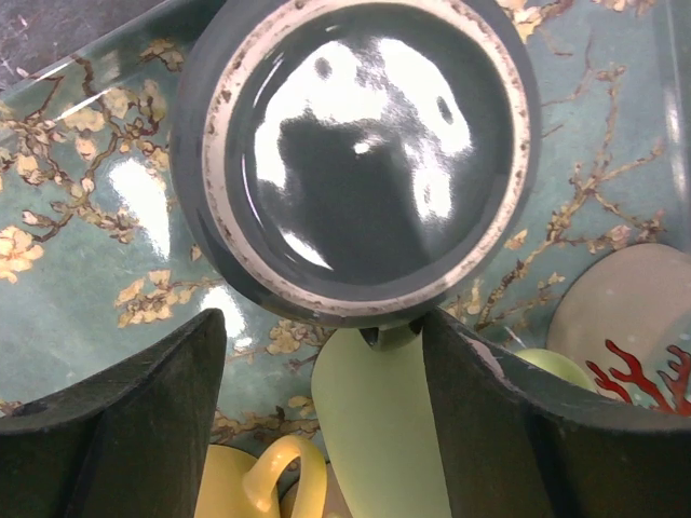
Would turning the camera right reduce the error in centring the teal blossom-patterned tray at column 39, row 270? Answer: no
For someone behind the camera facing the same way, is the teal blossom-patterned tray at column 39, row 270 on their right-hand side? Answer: no
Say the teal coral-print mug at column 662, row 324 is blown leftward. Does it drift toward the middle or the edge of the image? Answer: the middle
